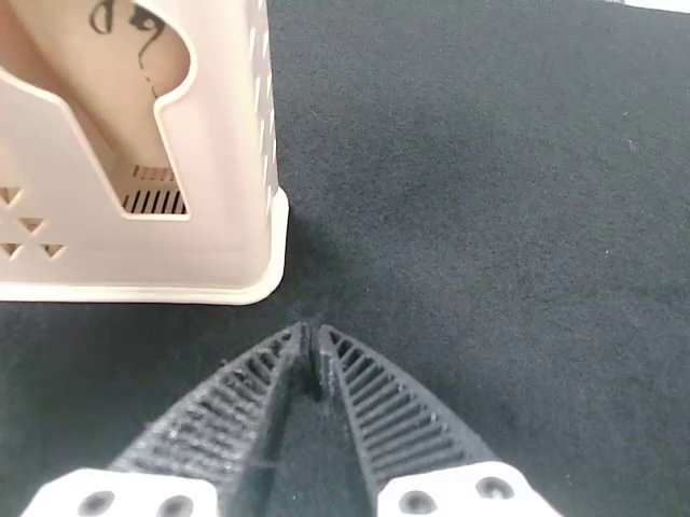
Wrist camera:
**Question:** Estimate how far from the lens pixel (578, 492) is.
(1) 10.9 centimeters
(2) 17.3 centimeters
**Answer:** (2)

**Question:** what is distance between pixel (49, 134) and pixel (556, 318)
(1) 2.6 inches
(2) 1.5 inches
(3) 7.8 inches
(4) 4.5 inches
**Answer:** (3)

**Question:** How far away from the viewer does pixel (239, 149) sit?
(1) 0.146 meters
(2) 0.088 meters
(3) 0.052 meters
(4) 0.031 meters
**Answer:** (1)

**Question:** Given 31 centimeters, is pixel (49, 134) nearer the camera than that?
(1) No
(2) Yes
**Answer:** (2)

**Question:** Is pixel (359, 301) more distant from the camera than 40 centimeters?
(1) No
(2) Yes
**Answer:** (1)

